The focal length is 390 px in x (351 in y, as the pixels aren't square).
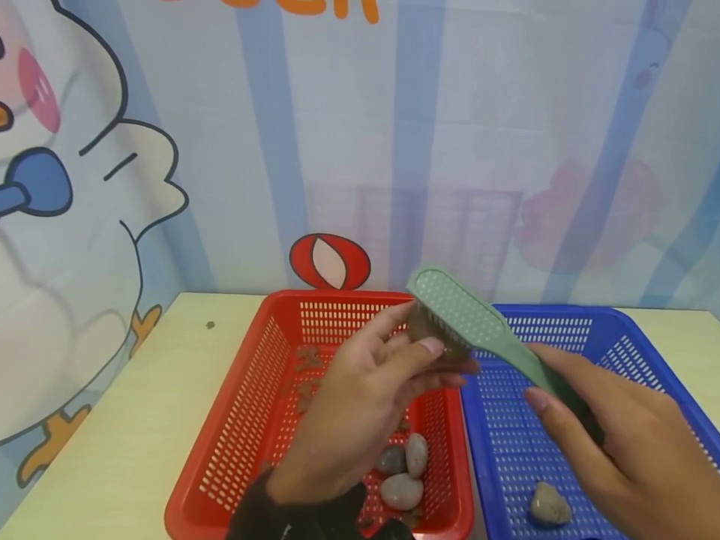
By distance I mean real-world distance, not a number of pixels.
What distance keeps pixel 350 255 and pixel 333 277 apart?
0.193 ft

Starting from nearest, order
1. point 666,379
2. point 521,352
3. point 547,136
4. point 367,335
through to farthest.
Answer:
point 521,352, point 367,335, point 666,379, point 547,136

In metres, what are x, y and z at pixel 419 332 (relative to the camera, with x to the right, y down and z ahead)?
(0.045, 0.052, 0.286)

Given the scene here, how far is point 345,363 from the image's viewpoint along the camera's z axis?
0.26 m

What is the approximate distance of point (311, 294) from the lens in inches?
23.07

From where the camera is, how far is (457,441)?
0.39m

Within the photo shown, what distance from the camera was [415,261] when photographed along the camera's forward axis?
25.72 inches

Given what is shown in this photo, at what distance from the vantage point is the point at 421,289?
10.88 inches

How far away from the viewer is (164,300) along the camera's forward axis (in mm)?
693

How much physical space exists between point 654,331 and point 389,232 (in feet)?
2.81

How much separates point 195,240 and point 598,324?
656mm

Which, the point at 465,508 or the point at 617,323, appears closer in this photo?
the point at 465,508

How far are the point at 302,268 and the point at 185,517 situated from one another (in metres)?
0.42

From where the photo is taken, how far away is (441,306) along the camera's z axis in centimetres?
26.9

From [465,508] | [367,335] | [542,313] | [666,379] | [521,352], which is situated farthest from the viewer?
[542,313]

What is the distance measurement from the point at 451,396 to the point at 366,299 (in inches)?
8.89

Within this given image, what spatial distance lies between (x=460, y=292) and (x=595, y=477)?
0.464 ft

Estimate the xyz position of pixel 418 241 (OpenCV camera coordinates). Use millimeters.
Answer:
(97, -51, 629)

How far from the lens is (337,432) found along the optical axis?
22.7cm

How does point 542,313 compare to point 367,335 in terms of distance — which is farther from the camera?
point 542,313

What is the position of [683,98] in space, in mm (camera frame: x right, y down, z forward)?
(412, -242, 455)

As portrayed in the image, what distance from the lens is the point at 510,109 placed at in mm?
487

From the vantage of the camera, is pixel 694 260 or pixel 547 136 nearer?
pixel 547 136
